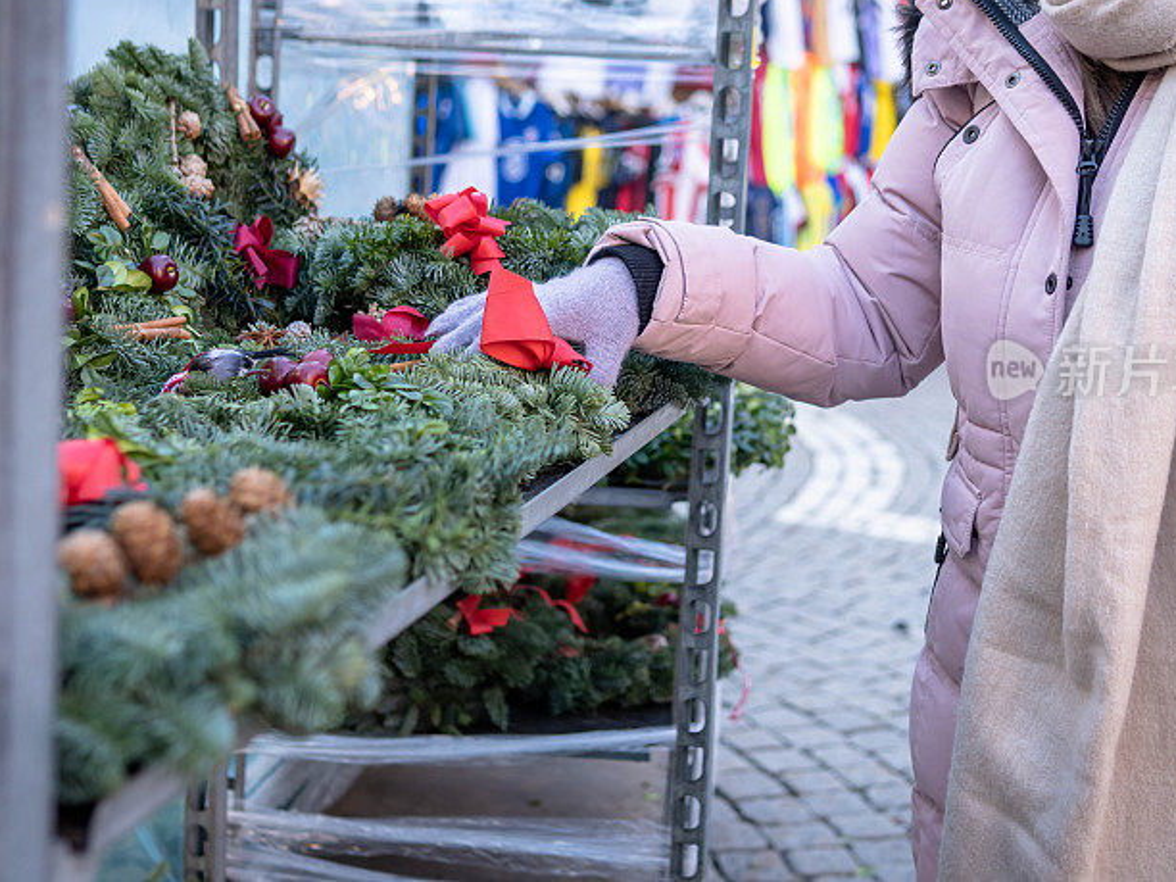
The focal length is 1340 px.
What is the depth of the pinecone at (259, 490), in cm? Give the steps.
Edges: (227, 495), (292, 495)
Real size: about 4.8 cm
Apparent size = 292 - 227 = 65 px
Depth = focal length * real size / apparent size = 1340 * 4.8 / 65 = 99.0 cm
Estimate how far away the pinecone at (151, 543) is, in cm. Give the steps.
Edges: (130, 501), (169, 582)
Real size: about 5.8 cm
Apparent size = sqrt((169 - 130)^2 + (582 - 501)^2) = 90 px
Depth = focal length * real size / apparent size = 1340 * 5.8 / 90 = 86.4 cm
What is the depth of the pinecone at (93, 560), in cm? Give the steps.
Edges: (94, 529), (94, 600)
Real size: about 4.4 cm
Apparent size = 600 - 529 = 71 px
Depth = focal length * real size / apparent size = 1340 * 4.4 / 71 = 83.0 cm
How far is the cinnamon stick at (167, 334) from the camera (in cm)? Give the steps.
Edges: (137, 335), (190, 333)
Real size: about 6.8 cm
Apparent size = sqrt((190 - 137)^2 + (335 - 333)^2) = 53 px
Depth = focal length * real size / apparent size = 1340 * 6.8 / 53 = 171.9 cm
